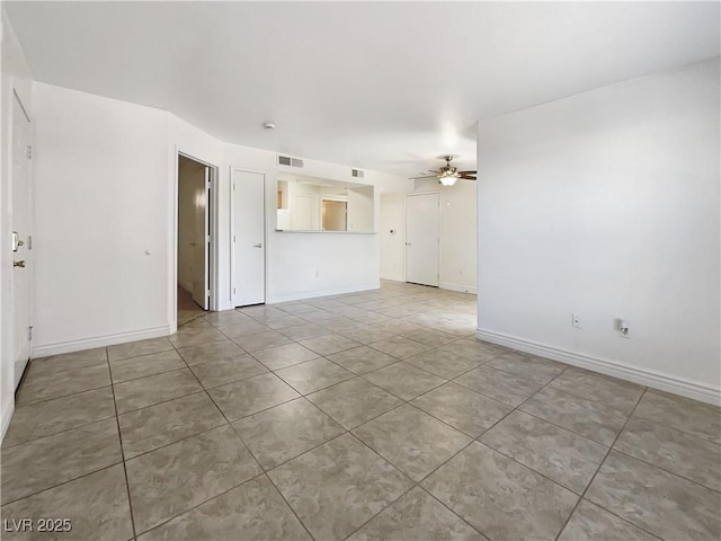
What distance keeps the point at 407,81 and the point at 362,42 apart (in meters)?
0.67

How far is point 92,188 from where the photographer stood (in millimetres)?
3135

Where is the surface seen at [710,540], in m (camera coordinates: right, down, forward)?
(1.33, 1.03, 1.25)

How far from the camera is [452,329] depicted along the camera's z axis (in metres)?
4.09

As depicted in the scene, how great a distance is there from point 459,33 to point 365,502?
105 inches

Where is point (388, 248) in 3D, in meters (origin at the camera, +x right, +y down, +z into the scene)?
(0.73, -0.58, 8.72)

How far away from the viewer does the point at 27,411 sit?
2.07 metres

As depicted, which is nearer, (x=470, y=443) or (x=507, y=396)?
(x=470, y=443)

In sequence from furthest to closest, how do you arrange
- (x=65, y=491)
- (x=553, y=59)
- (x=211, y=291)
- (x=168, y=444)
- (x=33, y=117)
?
(x=211, y=291) > (x=33, y=117) > (x=553, y=59) > (x=168, y=444) > (x=65, y=491)

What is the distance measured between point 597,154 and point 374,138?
8.42 ft

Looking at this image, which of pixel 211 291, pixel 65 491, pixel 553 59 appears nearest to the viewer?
pixel 65 491

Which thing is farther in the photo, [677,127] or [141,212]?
[141,212]

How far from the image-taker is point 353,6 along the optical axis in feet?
6.13

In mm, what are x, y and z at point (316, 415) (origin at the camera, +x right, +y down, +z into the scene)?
(-284, 925, 2105)

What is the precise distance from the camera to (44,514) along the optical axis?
1.33 m

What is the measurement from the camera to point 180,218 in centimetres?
636

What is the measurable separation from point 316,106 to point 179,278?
521cm

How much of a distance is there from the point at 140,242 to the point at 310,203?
4922 mm

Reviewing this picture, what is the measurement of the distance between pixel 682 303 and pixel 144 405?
3898mm

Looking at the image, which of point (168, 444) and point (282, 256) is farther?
point (282, 256)

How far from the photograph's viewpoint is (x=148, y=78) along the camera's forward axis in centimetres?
277

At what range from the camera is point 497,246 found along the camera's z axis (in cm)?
352

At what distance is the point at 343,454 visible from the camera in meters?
1.72
